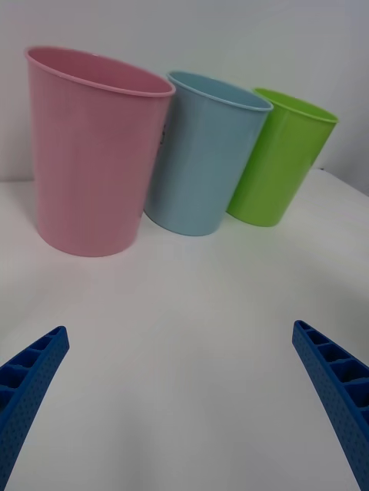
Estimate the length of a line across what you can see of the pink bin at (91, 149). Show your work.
True span ~ 26.2 cm
Opposite edges: (53, 247), (104, 57)
Apparent span = sqrt((104 - 53)**2 + (247 - 57)**2) = 197 px
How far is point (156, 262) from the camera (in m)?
0.445
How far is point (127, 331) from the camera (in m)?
0.337
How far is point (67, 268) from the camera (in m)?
0.392
